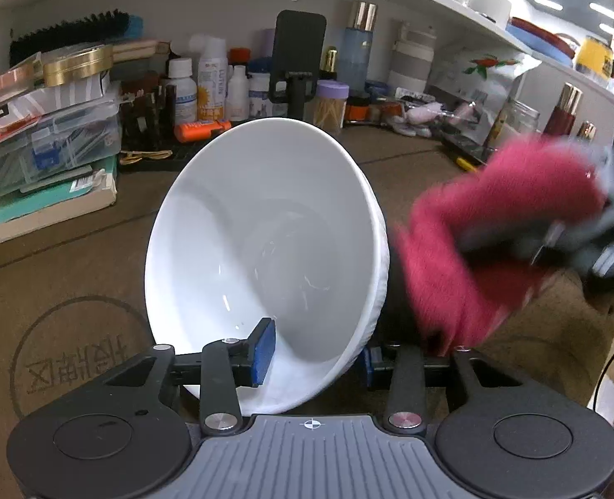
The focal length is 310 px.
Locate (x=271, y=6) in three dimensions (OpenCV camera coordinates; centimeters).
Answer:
(-5.6, -37.5, 37.0)

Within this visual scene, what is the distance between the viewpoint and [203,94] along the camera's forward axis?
0.36 meters

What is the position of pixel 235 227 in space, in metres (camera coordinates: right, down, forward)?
(-0.036, -0.011, 0.152)

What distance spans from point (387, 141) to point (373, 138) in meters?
0.02

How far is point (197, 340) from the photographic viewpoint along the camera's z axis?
0.477 ft

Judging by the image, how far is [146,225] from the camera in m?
0.23

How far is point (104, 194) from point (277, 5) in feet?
1.25

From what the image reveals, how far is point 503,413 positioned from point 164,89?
0.41m

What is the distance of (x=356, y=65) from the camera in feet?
1.52

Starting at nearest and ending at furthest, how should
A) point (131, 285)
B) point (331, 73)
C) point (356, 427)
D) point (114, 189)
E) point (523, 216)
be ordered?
1. point (356, 427)
2. point (523, 216)
3. point (131, 285)
4. point (114, 189)
5. point (331, 73)

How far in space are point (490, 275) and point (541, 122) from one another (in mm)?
536

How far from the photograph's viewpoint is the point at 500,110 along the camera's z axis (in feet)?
1.47

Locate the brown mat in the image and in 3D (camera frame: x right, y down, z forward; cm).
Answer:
[56,273], at (-19.0, 1.7, 17.9)

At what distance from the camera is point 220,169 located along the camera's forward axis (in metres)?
0.14

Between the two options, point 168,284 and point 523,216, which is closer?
point 523,216

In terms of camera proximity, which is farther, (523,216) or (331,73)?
(331,73)

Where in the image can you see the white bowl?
[265,261]

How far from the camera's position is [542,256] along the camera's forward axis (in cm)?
11.9

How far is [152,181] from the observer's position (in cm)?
28.1
